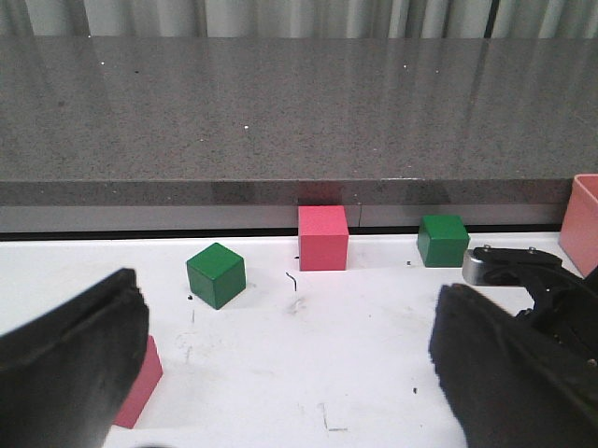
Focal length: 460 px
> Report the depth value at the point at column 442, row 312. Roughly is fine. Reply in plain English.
10 centimeters, roughly.
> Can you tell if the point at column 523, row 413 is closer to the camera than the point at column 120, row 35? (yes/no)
yes
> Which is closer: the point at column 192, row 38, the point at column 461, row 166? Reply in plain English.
The point at column 461, row 166 is closer to the camera.
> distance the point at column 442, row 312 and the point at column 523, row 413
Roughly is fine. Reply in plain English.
Around 3 centimeters.
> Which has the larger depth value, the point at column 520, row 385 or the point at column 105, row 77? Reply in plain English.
Farther: the point at column 105, row 77
